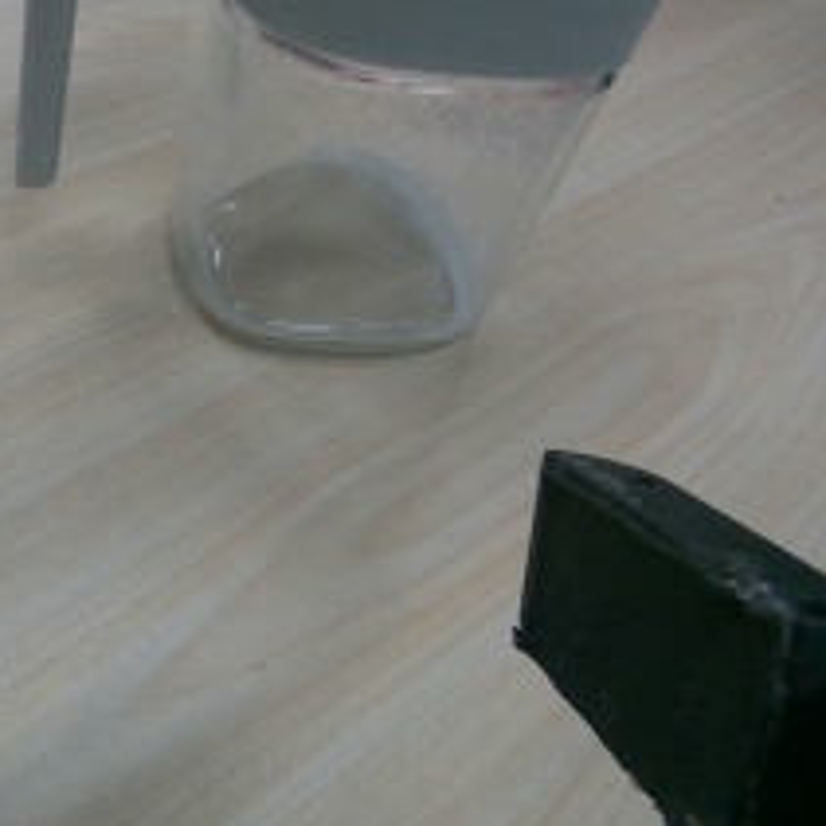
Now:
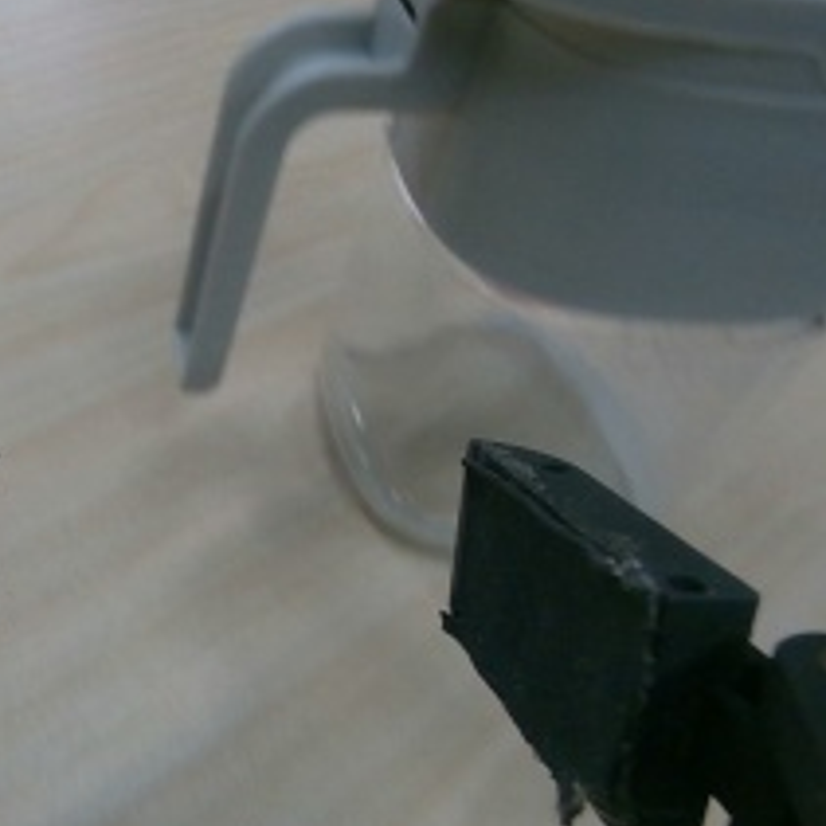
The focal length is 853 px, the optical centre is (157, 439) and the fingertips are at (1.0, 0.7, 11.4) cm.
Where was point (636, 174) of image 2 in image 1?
out of view
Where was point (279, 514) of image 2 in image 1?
[119, 316]
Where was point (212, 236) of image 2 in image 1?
[41, 50]
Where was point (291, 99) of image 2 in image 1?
out of view
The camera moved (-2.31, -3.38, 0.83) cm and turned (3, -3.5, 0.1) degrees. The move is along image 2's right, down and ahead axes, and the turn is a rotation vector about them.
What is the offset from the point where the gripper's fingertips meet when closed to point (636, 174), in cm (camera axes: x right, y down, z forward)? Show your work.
Match in image 1: out of view, so can't triangulate
Depth ≈ 12.3 cm
Right of the camera = (x - centre x) * depth / focal length = (636 - 157) * 12.3 / 853 = 6.9 cm
Down from the camera = (y - centre y) * depth / focal length = (174 - 439) * 12.3 / 853 = -3.8 cm
From the fingertips = (right, down, depth) - fingertips = (6.9, -3.8, 12.3) - (1.0, 0.7, 11.4) = (5.9, -4.5, 0.9) cm
Is that point where the fingertips would close? no
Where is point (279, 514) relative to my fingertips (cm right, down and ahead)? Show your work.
Match in image 1: (119, 316)
Lens distortion: small
Corrected for the turn = (119, 316) rotated by (-3, 3.5, -0.1) degrees = (171, 361)
Disparity in y = 361 - 514 = -153 px
Pixels from centre = 361 - 439 = -78 px
Depth = (focal length * move down - pixels from centre * move ahead) / disparity = (853 * (-3.38) - (-78) * 0.83) / (-153) = (-2883.14 - (-64.74)) / (-153) = -2818.4 / (-153) = 18.4 cm
Right of the camera = (x - centre x) * depth / focal length = (279 - 157) * 18.4 / 853 = 2.6 cm
Down from the camera = (y - centre y) * depth / focal length = (514 - 439) * 18.4 / 853 = 1.6 cm
From the fingertips = (right, down, depth) - fingertips = (2.6, 1.6, 18.4) - (1.0, 0.7, 11.4) = (1.6, 0.9, 7.0) cm
Is that point where the fingertips would close? no
